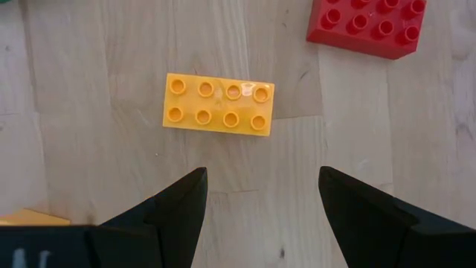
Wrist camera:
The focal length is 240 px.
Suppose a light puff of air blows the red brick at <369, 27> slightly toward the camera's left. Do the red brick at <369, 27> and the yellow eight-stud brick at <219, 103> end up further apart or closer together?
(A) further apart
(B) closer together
B
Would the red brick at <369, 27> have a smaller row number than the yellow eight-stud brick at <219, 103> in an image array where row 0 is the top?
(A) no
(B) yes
B
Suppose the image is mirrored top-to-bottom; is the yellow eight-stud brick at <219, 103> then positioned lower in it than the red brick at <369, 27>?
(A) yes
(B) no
B
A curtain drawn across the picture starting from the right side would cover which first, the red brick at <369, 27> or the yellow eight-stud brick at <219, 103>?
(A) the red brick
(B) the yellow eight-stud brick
A
